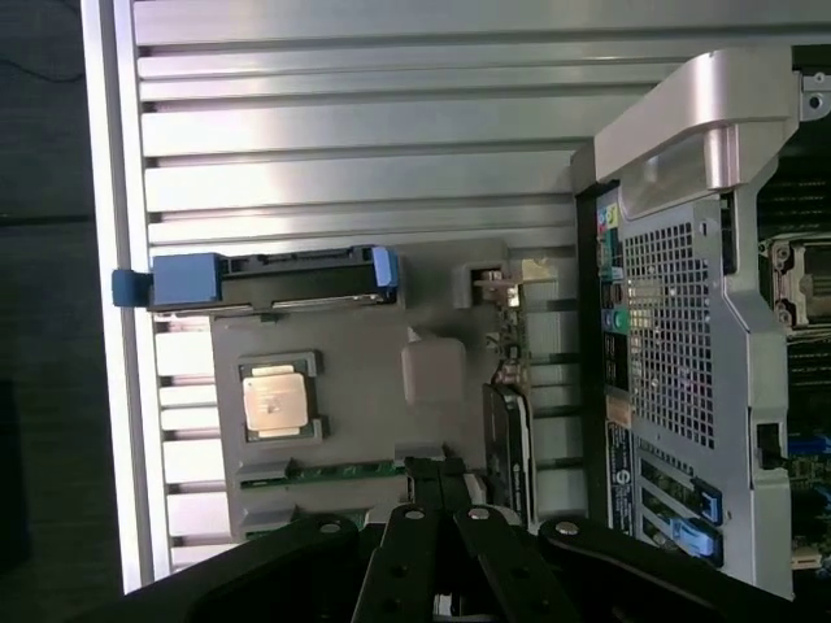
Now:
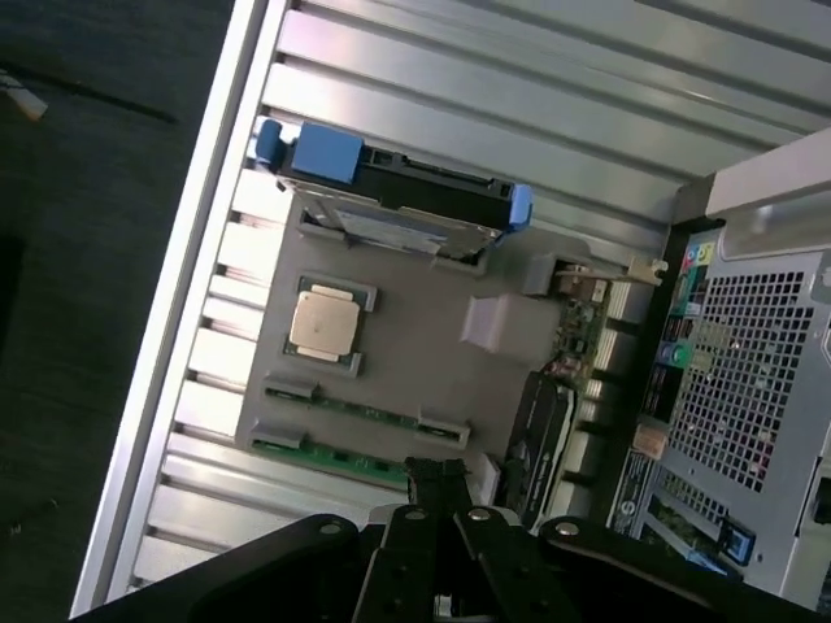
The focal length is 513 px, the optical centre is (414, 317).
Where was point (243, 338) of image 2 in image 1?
[208, 437]
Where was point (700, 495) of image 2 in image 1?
[671, 459]
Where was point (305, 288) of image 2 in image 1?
[247, 375]
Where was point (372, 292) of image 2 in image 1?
[310, 358]
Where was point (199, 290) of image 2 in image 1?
[151, 407]
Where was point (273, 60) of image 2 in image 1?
[145, 167]
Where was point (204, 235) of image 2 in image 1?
[138, 356]
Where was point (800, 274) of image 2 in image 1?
[688, 225]
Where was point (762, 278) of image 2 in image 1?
[661, 233]
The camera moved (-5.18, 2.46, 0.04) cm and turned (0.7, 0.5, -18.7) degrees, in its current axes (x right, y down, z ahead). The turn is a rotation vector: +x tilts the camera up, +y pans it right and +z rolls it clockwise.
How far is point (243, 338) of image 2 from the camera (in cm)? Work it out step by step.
Same point in image 1: (208, 437)
Lens distortion: small
With the camera's turn undone = (208, 437) rotated by (-0.7, -0.5, 18.7) degrees = (174, 370)
Disparity in x = 174 - 243 = -69 px
Pixels from centre = 174 - 414 = -240 px
Depth = (focal length × move right - pixels from centre × move ahead) / disparity = (513 × (-5.18) - (-240) × 0.04) / (-69) = (-2657.34 - (-9.6)) / (-69) = -2647.74 / (-69) = 38.4 cm
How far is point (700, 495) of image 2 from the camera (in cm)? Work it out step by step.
Same point in image 1: (671, 459)
Lens distortion: small
With the camera's turn undone = (671, 459) rotated by (-0.7, -0.5, 18.7) degrees = (607, 539)
Disparity in x = 607 - 700 = -93 px
Pixels from centre = 607 - 414 = 193 px
Depth = (focal length × move right - pixels from centre × move ahead) / disparity = (513 × (-5.18) - 193 × 0.04) / (-93) = (-2657.34 - 7.72) / (-93) = -2665.06 / (-93) = 28.7 cm
